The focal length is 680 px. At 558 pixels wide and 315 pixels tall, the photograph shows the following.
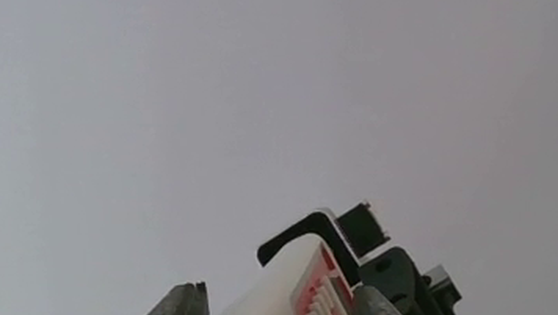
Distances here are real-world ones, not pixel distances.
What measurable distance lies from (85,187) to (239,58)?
0.20 m

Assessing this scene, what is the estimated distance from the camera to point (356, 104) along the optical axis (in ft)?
2.25

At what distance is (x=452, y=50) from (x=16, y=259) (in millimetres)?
491

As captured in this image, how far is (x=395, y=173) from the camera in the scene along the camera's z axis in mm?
685

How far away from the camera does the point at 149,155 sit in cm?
69.2

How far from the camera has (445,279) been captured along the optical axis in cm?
28.1

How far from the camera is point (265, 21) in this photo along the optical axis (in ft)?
2.25

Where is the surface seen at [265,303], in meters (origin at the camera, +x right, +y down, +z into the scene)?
(-0.003, 0.029, 0.133)

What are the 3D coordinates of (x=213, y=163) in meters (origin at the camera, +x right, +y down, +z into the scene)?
(-0.065, 0.007, 0.690)

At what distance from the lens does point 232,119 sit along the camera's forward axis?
2.259ft

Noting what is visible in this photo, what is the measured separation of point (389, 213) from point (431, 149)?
0.254 ft

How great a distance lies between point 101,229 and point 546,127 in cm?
46.3

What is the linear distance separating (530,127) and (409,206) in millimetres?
145

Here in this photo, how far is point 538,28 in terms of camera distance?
67.7 cm

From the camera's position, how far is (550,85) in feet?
2.22

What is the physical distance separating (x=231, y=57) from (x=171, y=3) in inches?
3.10

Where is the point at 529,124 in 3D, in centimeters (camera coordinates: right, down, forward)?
(25.2, -3.3, 67.9)

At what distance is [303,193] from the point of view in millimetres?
688
